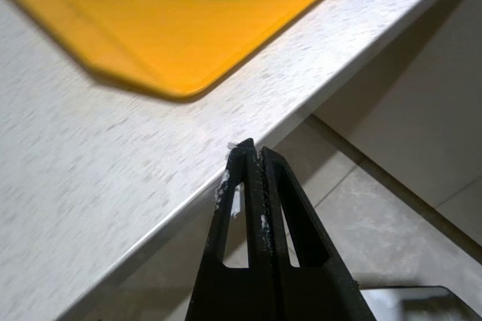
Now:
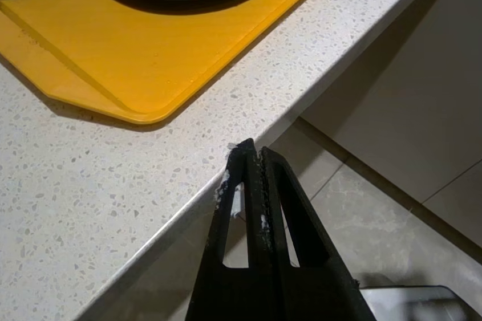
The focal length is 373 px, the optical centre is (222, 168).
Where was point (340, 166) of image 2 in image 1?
[353, 167]
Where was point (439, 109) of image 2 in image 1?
[458, 112]
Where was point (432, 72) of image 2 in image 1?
[453, 74]
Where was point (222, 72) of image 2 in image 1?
[254, 53]
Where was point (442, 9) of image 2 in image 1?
[467, 11]
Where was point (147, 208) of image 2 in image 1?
[177, 177]
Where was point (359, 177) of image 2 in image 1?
[372, 179]
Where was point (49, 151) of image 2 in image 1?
[88, 118]
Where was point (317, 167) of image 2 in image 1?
[330, 168]
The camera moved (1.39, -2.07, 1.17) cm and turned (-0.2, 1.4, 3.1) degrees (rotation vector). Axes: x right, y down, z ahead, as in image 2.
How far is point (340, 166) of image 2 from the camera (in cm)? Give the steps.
Match in image 1: (353, 167)
Lens distortion: small
Corrected for the turn = (353, 167) rotated by (0.2, -1.4, -3.1) degrees = (343, 159)
Parallax in y = 159 - 166 = -7 px, too small to triangulate
Estimated depth ≈ 116.1 cm
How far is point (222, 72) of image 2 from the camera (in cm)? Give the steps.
Match in image 1: (254, 53)
Lens distortion: small
Corrected for the turn = (254, 53) rotated by (0.2, -1.4, -3.1) degrees = (239, 50)
Parallax in y = 50 - 72 = -22 px
Pixels from centre = 50 - 168 = -118 px
Depth = (focal length * move down - pixels from centre * move ahead) / parallax = (373 * (-2.07) - (-118) * 1.17) / (-22) = (-772.11 - (-138.06)) / (-22) = -634.05 / (-22) = 28.8 cm
